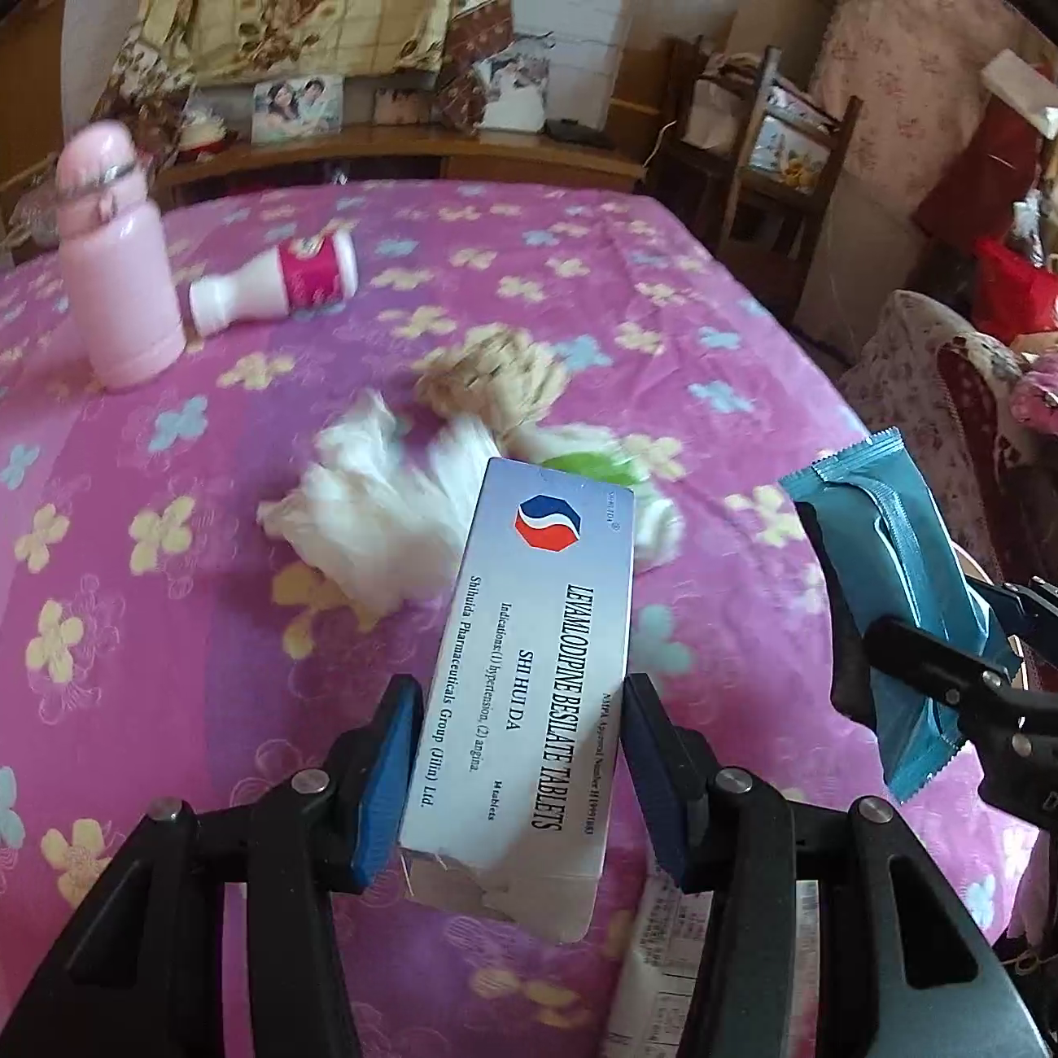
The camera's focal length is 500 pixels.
Estimate the tablet box at (533, 692)'s real width, not how big it looks in the image. Answer in millimetres. -> I'd put it at 44 mm.
For the log: distance between the tablet box at (533, 692) and the beige wad at (491, 375) (millimetres)? -> It's about 151 mm.
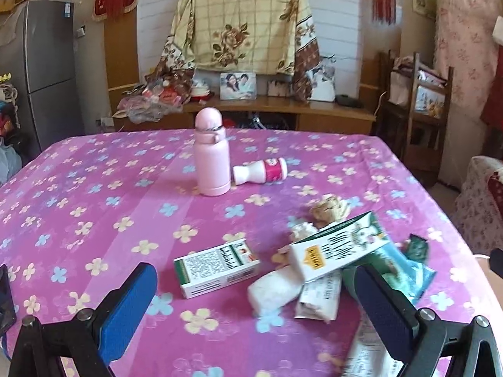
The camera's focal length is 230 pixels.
Estimate the small white-and-pink bottle at (260, 171)'s real width, not how big it looks in the image. Answer in millimetres. -> I'd put it at 49 mm.
For the log: distance between the pink flask at (211, 154) and the white-and-green box at (217, 268) (millimetres)? -> It's about 212 mm.
